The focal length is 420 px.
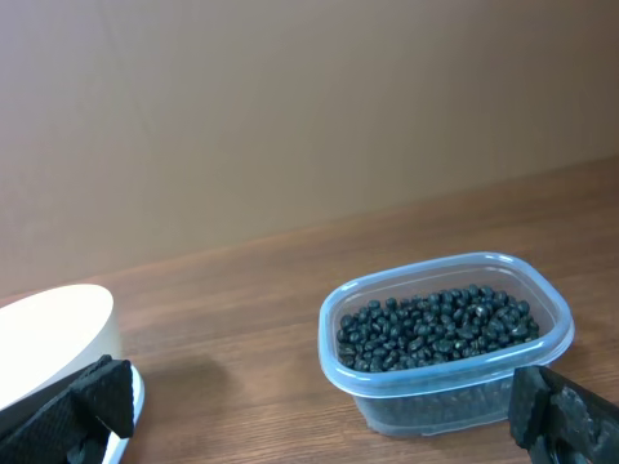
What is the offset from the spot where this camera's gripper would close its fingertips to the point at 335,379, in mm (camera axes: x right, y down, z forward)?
(14, 57, 163)

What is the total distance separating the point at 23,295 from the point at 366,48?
0.649m

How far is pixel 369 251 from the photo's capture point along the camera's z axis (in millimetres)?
527

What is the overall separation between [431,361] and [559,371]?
10.6cm

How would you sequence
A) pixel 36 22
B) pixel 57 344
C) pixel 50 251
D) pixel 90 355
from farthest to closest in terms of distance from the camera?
pixel 50 251
pixel 36 22
pixel 57 344
pixel 90 355

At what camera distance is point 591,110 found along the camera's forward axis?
22.14 inches

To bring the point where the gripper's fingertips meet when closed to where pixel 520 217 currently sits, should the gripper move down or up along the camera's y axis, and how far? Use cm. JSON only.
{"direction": "up", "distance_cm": 5.3}

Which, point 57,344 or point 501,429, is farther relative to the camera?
point 57,344

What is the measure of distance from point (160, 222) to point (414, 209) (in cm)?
37.9

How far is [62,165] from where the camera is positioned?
1.957 ft

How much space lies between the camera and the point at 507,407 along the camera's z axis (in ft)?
0.861

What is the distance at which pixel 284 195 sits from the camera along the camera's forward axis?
0.618 meters

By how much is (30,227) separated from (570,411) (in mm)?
738

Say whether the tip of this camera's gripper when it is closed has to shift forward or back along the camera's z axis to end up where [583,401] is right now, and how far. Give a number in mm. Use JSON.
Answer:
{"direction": "back", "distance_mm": 23}

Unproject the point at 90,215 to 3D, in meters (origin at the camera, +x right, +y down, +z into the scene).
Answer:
(-0.327, -0.024, 0.632)

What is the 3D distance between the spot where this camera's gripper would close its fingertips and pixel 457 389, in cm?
17.3

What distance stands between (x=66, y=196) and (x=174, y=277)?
0.204 meters

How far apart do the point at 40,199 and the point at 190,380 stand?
16.08 inches

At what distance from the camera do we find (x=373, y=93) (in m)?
0.551

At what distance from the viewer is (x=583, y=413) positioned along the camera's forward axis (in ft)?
0.234

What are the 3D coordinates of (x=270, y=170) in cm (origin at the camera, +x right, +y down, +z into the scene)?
(-5.6, -8.8, 60.0)

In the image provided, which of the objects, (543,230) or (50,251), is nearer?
(543,230)

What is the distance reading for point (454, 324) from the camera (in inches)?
11.82

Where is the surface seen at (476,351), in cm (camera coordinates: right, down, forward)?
(11.1, 7.9, 27.4)

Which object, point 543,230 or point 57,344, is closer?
point 57,344

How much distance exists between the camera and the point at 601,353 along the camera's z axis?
30.4 centimetres

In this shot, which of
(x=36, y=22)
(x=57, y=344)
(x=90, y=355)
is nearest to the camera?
(x=90, y=355)
